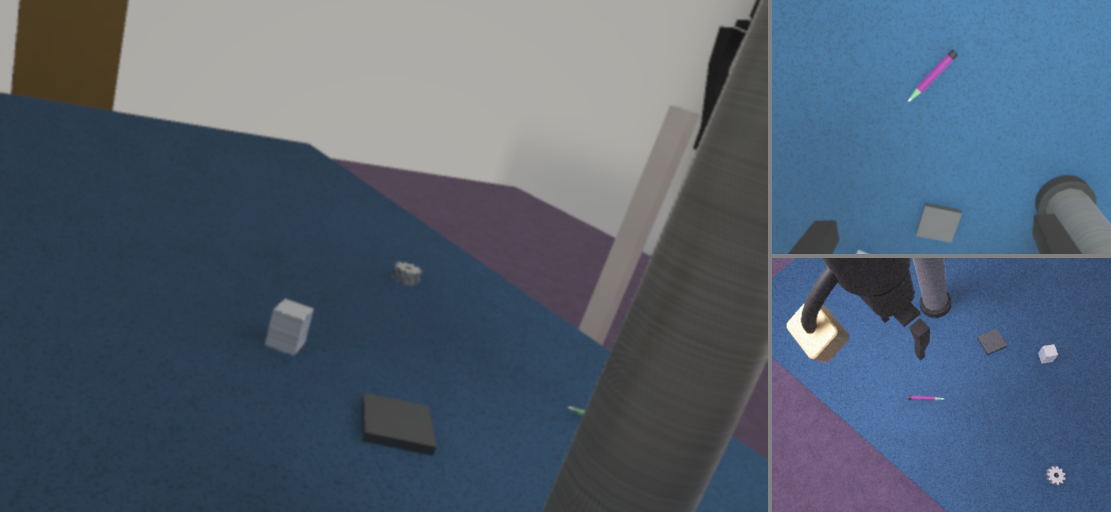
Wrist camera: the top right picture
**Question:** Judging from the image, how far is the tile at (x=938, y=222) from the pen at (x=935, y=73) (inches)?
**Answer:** Somewhere around 9.1 inches.

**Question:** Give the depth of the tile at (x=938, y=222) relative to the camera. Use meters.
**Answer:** About 0.445 meters.

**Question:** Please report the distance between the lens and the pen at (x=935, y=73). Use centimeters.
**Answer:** The pen at (x=935, y=73) sits about 35.4 centimeters away.

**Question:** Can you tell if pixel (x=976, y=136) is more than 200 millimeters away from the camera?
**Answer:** yes

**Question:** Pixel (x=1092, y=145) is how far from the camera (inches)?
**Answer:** 16.1 inches from the camera.

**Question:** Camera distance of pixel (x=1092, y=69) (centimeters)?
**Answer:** Roughly 36.4 centimeters from the viewpoint.

